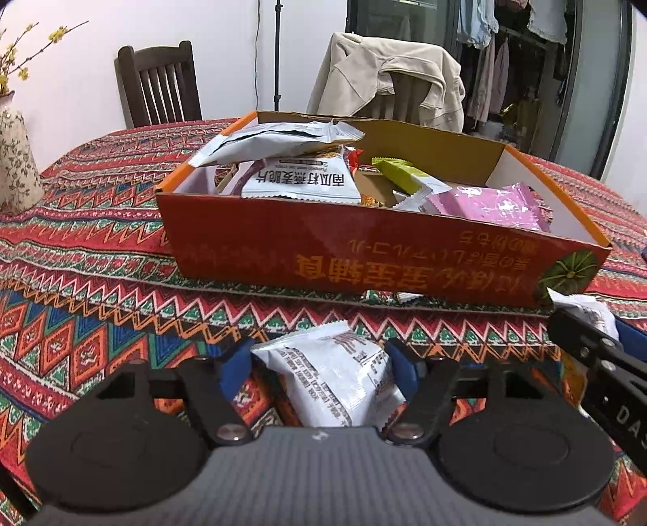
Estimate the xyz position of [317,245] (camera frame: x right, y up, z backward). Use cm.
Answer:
(-0.2, 1.4, -17.3)

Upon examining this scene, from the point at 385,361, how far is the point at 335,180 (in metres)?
0.101

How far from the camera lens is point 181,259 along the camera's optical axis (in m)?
0.194

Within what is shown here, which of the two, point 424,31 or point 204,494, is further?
point 424,31

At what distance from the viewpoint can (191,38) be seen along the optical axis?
82.5 centimetres

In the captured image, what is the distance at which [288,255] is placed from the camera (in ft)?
0.592

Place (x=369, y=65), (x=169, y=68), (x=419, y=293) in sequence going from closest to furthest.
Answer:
(x=419, y=293) → (x=169, y=68) → (x=369, y=65)

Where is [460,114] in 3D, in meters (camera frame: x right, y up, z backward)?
(0.532, 0.594, -0.959)

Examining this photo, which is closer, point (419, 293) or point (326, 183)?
point (326, 183)

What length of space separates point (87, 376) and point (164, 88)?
96.6cm

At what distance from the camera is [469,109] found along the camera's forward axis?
2591 mm

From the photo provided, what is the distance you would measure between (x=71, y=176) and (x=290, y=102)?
1480 millimetres

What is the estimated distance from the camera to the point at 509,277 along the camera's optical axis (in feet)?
0.578

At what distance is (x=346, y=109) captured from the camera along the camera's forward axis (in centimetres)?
97.5

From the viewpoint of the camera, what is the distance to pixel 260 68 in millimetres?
1398

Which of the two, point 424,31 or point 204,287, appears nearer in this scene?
point 204,287

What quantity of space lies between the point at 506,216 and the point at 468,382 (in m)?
0.156

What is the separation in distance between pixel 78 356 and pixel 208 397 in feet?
0.489

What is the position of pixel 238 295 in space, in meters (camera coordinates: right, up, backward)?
(-0.055, -0.017, -0.198)

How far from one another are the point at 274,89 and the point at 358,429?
5.984 ft

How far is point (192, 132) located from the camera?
19.75 inches

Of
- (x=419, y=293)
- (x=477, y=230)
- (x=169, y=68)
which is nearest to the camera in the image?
(x=477, y=230)

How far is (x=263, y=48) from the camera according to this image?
1.320 m
